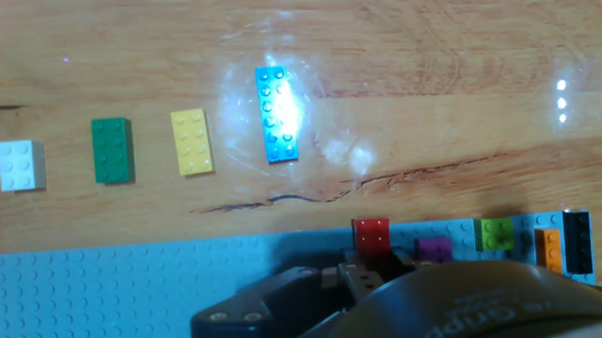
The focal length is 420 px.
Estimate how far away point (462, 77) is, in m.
0.23
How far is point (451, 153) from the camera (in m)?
0.23
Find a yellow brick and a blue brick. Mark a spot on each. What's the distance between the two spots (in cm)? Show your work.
Yellow brick: at (191, 136), depth ≈ 21.5 cm
Blue brick: at (278, 108), depth ≈ 21.7 cm
Gap in the image plane ≈ 4.6 cm
Depth gap = 21.7 - 21.5 = 0.2 cm
Total distance = sqrt(gap in the image plane^2 + depth gap^2) = sqrt(4.6^2 + 0.2^2) = 4.6 cm
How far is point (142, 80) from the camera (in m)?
0.22
